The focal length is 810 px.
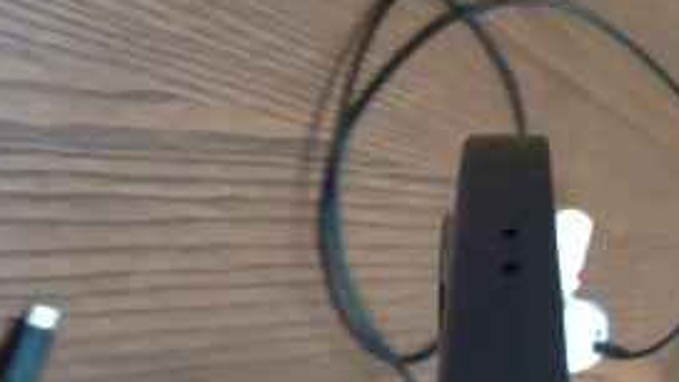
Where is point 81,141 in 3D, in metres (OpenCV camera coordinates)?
(-0.085, -0.016, 0.301)

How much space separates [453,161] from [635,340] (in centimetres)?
38.5

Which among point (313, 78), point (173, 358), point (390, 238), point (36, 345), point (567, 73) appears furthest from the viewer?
point (567, 73)

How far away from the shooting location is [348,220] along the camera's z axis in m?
0.406

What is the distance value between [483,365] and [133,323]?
0.262 meters

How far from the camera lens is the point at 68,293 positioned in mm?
308

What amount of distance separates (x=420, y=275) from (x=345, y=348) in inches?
2.56

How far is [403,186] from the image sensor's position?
1.417ft

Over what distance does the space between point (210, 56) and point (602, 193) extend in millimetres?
382

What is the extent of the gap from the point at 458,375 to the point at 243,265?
0.929 ft

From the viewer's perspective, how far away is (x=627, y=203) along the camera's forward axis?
0.658m

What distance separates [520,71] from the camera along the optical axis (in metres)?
0.495

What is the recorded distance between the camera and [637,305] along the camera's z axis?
2.368 feet

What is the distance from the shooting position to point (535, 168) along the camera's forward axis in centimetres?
11.7

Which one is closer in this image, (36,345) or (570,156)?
(36,345)

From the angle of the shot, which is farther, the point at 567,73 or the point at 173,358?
the point at 567,73

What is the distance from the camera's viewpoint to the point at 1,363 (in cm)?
29.4

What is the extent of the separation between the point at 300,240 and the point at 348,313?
0.182 feet

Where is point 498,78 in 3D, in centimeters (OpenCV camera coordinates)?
(9.4, -6.6, 47.8)

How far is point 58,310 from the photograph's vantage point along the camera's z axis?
30.5 centimetres

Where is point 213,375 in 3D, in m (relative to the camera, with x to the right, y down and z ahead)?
(-0.053, 0.080, 0.361)

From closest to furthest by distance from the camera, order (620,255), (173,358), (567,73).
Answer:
1. (173,358)
2. (567,73)
3. (620,255)
